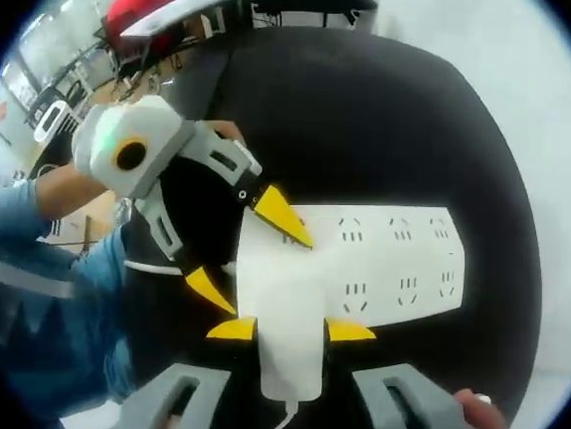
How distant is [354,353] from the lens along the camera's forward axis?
0.228ft

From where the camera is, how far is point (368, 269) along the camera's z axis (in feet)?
0.481

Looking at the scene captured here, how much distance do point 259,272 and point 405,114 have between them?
0.280 metres

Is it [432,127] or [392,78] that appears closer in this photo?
[432,127]

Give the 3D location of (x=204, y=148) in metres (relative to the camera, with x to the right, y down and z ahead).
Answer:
(-0.061, -0.050, 0.145)

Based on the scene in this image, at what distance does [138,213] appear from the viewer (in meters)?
0.200

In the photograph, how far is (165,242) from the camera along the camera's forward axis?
150 millimetres

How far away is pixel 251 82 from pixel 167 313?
12.29 inches

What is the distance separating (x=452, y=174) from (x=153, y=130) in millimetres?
319

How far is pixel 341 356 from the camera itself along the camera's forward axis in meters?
0.068

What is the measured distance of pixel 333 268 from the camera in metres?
0.148

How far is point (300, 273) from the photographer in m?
0.147

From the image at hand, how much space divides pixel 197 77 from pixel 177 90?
0.133 ft

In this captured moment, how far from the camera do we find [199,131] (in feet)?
0.475

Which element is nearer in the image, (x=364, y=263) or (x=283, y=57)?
(x=364, y=263)

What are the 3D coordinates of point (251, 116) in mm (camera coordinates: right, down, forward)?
(-43, -120, 237)

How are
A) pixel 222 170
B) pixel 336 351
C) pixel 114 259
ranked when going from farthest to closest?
pixel 114 259 → pixel 222 170 → pixel 336 351

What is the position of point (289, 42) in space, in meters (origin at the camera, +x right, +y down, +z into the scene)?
(0.006, -0.341, 0.312)

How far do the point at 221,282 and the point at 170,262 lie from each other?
0.214ft

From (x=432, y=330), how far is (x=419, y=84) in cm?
39.4

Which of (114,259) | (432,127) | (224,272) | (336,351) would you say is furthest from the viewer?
(114,259)

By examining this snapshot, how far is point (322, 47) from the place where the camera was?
304 millimetres

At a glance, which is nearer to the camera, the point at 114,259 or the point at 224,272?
the point at 224,272
